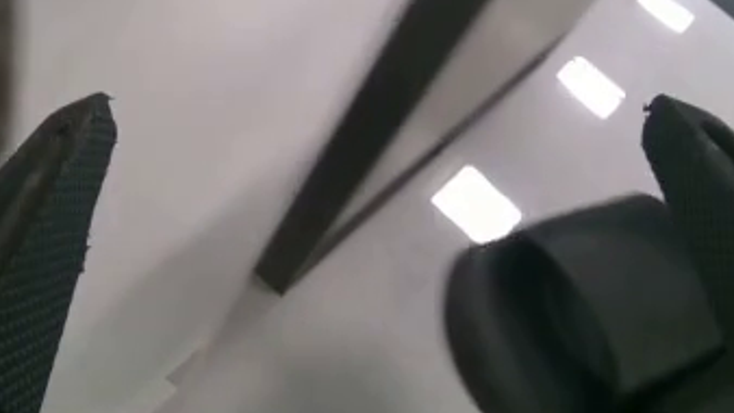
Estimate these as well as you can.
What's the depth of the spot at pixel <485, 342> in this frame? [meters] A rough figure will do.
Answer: 0.39 m.
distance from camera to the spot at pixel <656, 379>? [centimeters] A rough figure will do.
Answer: 29 cm.
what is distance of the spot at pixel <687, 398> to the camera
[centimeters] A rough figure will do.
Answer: 30 cm.
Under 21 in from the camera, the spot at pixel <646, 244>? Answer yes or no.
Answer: Yes.
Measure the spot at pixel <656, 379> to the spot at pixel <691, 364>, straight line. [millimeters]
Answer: 17 mm.
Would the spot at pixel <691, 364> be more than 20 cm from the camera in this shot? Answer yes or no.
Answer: Yes.
